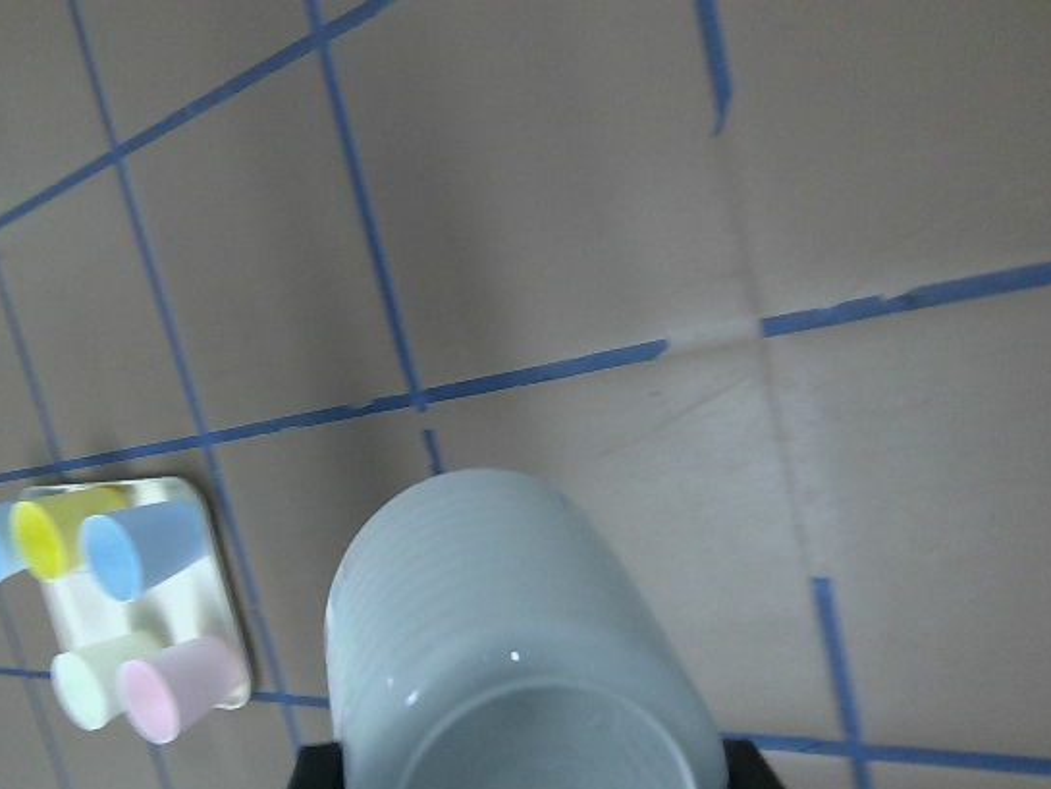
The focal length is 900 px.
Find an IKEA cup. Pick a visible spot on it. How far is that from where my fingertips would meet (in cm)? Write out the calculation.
Where the fingertips would meet: pixel (525, 786), depth ≈ 16.0 cm
IKEA cup: pixel (135, 548), depth ≈ 71.3 cm
Ahead = object depth − fingertip depth = 71.3 − 16.0 = 55.3 cm
Right of the fingertips ≈ -26.9 cm
Down from the fingertips ≈ 1.0 cm
Total distance = √(ahead² + right² + down²) = √(55.3² + (-26.9)² + 1.0²) = 61.5 cm
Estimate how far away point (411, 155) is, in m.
0.56
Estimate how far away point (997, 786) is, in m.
0.45
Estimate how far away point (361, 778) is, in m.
0.13
